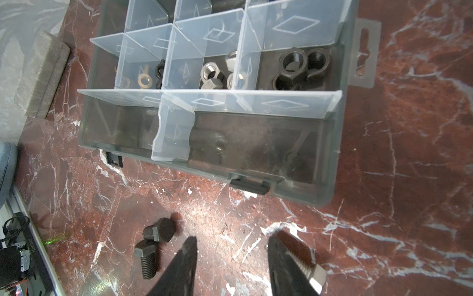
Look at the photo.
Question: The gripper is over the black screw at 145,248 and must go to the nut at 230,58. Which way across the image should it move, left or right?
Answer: Right

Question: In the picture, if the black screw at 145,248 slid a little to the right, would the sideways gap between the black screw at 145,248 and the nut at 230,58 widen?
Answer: No

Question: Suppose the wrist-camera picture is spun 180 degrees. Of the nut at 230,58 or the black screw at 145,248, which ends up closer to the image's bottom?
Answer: The nut

